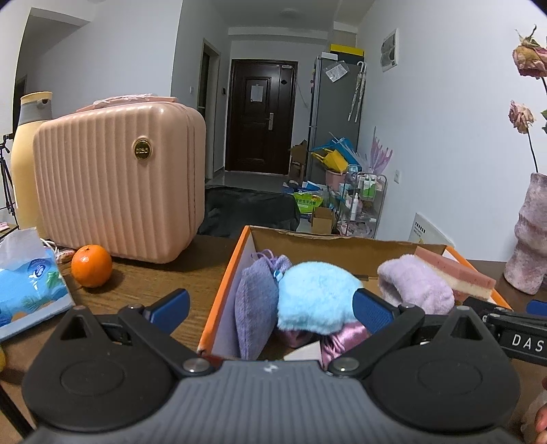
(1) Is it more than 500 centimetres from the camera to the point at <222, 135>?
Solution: Nope
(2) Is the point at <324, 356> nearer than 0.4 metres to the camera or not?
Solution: Yep
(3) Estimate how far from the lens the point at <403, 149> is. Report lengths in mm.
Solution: Its depth is about 1481 millimetres.
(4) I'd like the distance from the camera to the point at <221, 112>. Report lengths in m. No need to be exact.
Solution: Somewhere near 3.87 metres.
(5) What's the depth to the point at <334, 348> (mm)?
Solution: It's roughly 191 millimetres from the lens.
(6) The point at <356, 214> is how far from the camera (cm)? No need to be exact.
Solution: Maybe 190 centimetres.
